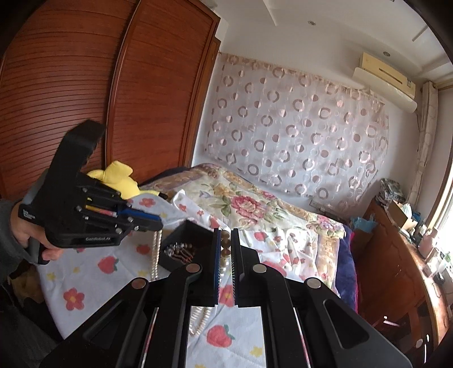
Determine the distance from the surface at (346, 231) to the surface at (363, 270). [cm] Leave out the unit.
55.0
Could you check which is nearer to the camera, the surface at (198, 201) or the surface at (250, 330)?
surface at (250, 330)
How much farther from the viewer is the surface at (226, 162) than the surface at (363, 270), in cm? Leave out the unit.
121.2
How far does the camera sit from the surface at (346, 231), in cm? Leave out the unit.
113.8
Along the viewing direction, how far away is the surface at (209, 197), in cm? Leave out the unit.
119.4
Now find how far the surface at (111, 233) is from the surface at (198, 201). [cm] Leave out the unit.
96.6
